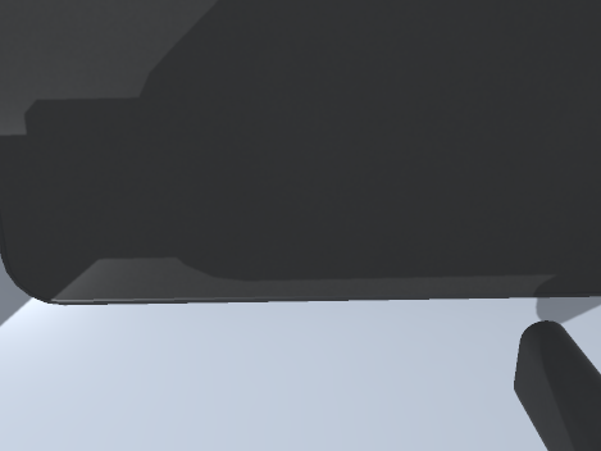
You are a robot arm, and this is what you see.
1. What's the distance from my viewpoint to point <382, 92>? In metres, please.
about 0.108 m
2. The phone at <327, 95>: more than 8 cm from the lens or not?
yes
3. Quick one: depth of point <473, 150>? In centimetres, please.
about 11.3 cm
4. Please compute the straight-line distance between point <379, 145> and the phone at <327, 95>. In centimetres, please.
about 1.3 cm
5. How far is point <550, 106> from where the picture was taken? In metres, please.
about 0.111 m
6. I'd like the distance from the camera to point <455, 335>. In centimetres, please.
about 13.5 cm
